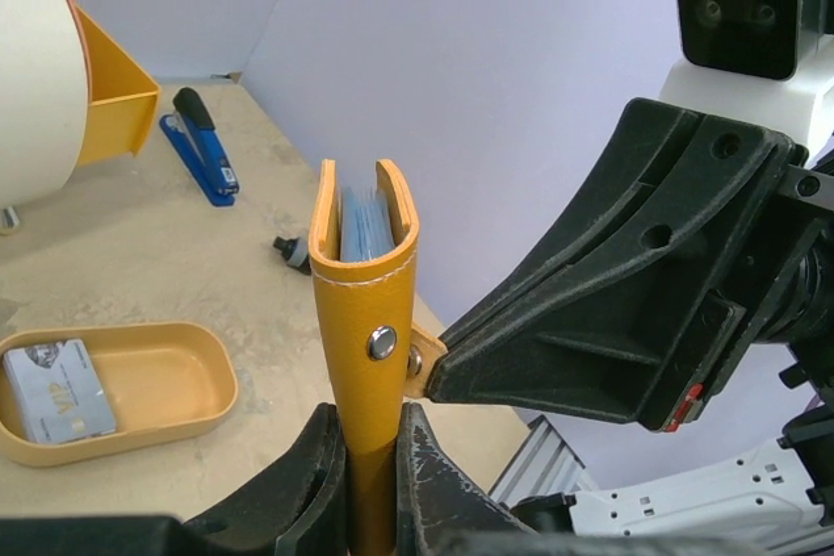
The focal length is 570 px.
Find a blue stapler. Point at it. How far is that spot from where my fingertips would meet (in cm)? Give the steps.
Where the fingertips would meet: pixel (378, 416), depth ≈ 14.8 cm
Blue stapler: pixel (188, 125), depth ≈ 69.6 cm
Forward = object depth - fingertip depth = 69.6 - 14.8 = 54.8 cm
Right of the fingertips ≈ -26.4 cm
Down from the fingertips ≈ -26.7 cm
Straight-line distance = √(forward² + right² + down²) = √(54.8² + (-26.4)² + (-26.7)²) = 66.4 cm
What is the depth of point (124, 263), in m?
0.573
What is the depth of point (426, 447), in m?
0.108
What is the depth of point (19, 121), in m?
0.382
